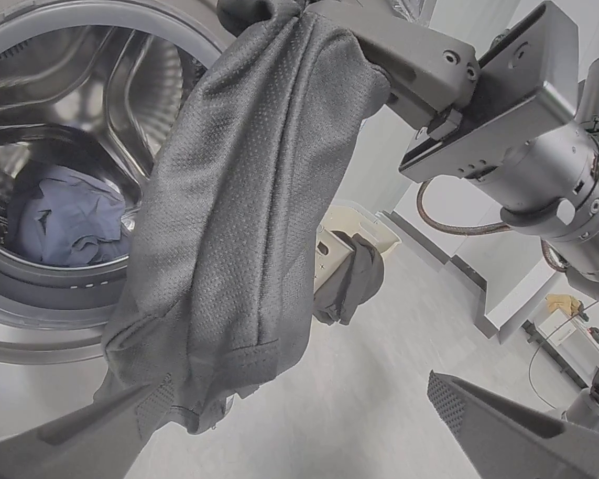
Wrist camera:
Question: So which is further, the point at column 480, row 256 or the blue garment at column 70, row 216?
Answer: The point at column 480, row 256

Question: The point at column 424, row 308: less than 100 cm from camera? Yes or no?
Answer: No

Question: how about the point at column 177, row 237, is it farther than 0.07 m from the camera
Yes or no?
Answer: Yes

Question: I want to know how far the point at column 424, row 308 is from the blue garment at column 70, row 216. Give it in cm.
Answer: 156.4 cm

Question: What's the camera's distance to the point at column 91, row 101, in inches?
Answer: 13.4 in

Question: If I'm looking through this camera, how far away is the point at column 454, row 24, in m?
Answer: 1.182 m

